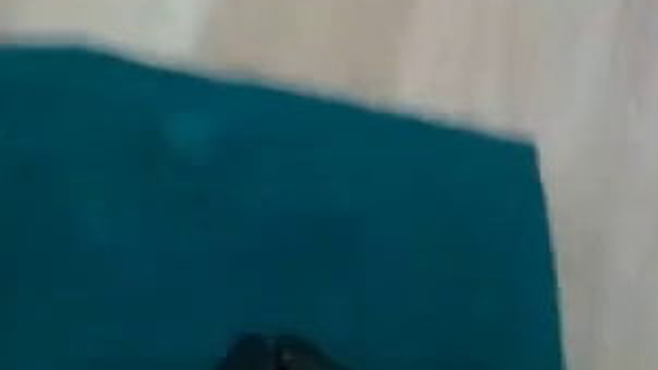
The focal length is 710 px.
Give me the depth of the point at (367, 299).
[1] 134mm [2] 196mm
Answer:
[1]
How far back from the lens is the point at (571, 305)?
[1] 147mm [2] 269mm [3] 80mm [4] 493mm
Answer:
[1]
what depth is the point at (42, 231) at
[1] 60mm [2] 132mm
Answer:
[2]
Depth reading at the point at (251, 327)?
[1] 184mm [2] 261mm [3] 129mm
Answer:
[3]
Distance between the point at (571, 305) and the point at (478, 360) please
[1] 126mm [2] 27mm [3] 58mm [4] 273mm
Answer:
[2]
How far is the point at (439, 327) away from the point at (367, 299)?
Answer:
14mm.
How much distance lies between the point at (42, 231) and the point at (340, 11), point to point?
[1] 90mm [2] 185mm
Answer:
[1]
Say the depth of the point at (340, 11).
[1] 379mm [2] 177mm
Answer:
[2]
